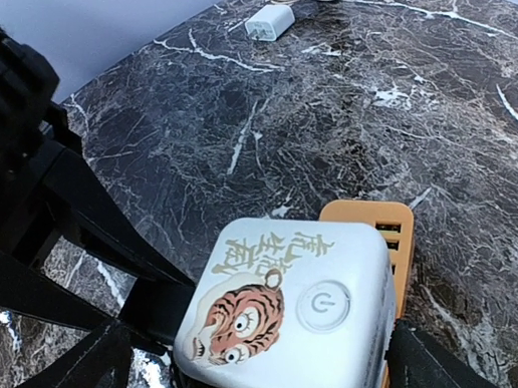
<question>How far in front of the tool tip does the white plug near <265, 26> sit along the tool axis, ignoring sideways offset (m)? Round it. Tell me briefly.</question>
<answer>0.34 m or so.</answer>
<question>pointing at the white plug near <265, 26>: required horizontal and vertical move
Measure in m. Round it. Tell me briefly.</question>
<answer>About 0.00 m to the right and 0.07 m up.</answer>
